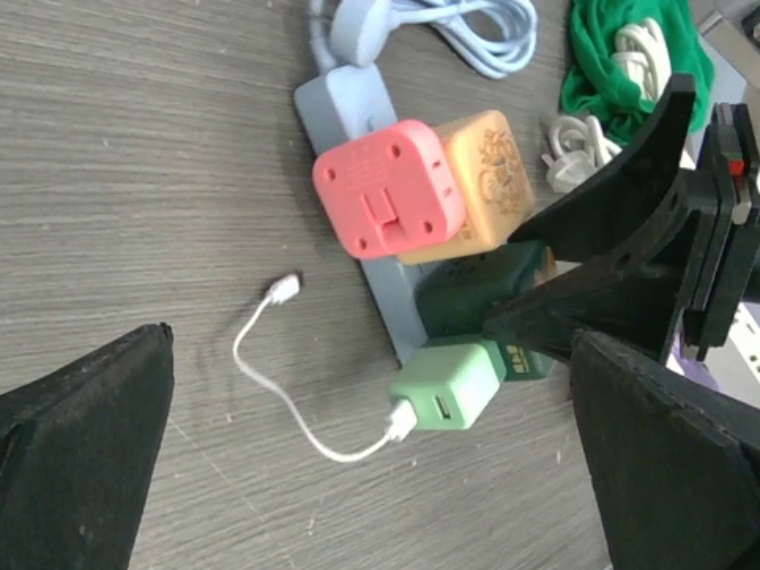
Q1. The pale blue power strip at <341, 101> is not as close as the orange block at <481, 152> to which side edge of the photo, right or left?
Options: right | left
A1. right

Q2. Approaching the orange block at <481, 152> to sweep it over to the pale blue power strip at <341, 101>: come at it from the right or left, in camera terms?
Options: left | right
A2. right

